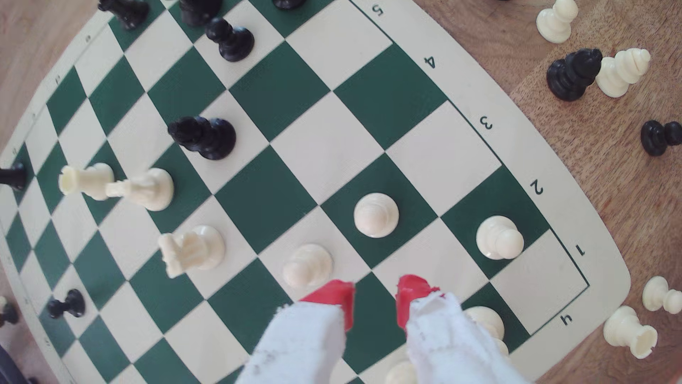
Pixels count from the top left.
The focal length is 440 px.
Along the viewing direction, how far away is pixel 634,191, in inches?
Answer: 6.9 in from the camera.
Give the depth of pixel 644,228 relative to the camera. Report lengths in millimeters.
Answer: Pixel 644,228 sits about 173 mm away.
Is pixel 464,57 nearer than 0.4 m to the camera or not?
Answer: yes
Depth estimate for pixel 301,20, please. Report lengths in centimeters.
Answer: Around 19.7 cm.
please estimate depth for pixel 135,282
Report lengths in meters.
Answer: It's 0.205 m away.
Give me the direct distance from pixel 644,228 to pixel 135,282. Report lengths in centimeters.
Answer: 26.7 cm or so.
